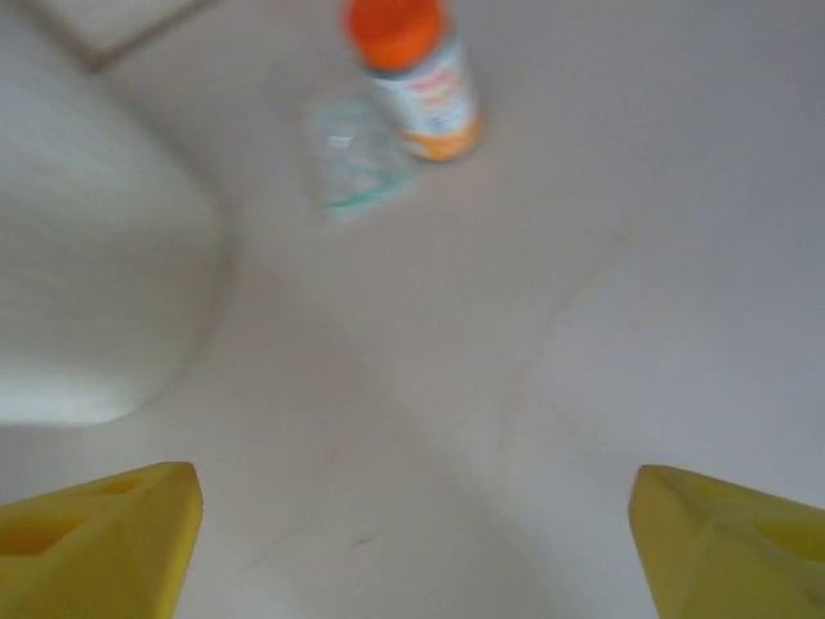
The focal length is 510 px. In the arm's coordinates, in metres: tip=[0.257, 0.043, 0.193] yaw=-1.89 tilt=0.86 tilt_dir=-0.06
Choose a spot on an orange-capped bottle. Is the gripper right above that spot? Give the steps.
Orange-capped bottle: at (415, 78)
Where the gripper would land: (519, 494)
Gap right in the picture: about -0.032 m
Gap up in the picture: about 0.205 m
Picture right, in the arm's axes = (cos(yaw), sin(yaw)) = (cos(-1.89), sin(-1.89)) = (-0.314, -0.949)
Picture up, in the arm's axes = (-sin(yaw), cos(yaw)) = (0.949, -0.314)
Move = gap right * picture right + gap up * picture up = -0.032 * (-0.314, -0.949) + 0.205 * (0.949, -0.314) = (0.205, -0.034) m
Target = tip + move = (0.257, 0.043) + (0.205, -0.034) = (0.462, 0.009) m
Distance to move = sqrt(0.205^2 + (-0.034)^2) = 0.208 m
Lined up (within 0.02 m)? 0.208 >= 0.02, so no
